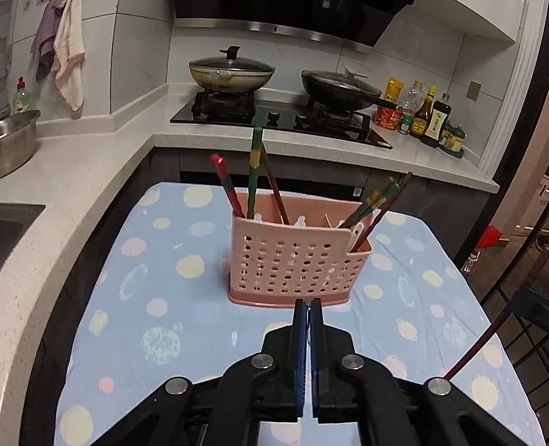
**What's the 3D distance pixel (110, 398) to pixel (125, 67)? Reply in plain English.**
I get 0.84 metres.

**Tell me if pixel (118, 101) is beyond 0.4 metres from the camera. Write 1 for yes and 0 for no.**
1

**Pixel (450, 47) or pixel (125, 67): which one is farther away from the camera? Reply in plain English.**
That would be pixel (450, 47).

**Which is nearest the camera out of pixel (207, 404) and pixel (110, 398)? Reply in plain English.**
It's pixel (207, 404).

**Find out if pixel (344, 360) is farther than 0.04 metres from the camera
Write 1 for yes and 0 for no.**
1

**What's the depth of pixel (253, 236) in this frame? Reply in plain English.**
0.31 metres.

